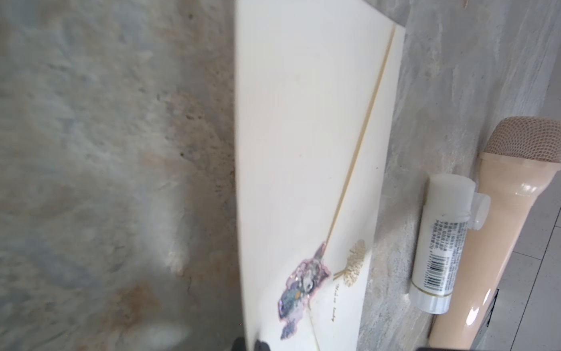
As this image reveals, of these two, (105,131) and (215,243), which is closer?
(105,131)

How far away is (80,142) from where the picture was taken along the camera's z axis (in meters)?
0.053

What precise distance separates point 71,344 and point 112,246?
0.080 ft

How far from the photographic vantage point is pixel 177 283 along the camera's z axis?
75 millimetres

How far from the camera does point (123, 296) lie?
0.064 m

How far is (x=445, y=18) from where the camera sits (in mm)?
164

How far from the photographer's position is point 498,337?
587mm

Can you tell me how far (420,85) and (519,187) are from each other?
15.1 centimetres

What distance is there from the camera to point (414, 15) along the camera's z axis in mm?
140

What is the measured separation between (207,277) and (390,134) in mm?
114

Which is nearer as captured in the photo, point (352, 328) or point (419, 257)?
point (352, 328)

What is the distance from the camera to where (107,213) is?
0.192 feet

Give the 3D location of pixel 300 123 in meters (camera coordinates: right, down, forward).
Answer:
(0.006, -0.016, 0.097)

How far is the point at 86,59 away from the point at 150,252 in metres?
0.045

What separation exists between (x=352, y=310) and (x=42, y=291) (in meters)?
0.151

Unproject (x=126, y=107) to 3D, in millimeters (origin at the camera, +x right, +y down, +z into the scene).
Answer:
(-35, -14, 58)

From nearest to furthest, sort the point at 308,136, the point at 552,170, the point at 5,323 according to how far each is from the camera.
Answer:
the point at 5,323, the point at 308,136, the point at 552,170

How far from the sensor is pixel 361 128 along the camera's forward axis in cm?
12.6

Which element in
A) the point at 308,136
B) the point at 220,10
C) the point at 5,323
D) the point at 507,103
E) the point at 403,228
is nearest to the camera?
the point at 5,323

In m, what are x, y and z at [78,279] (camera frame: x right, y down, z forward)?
(-0.048, 0.023, 0.056)

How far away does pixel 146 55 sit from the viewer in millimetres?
60

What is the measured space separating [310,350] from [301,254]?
5.5cm

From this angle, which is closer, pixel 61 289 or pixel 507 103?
pixel 61 289
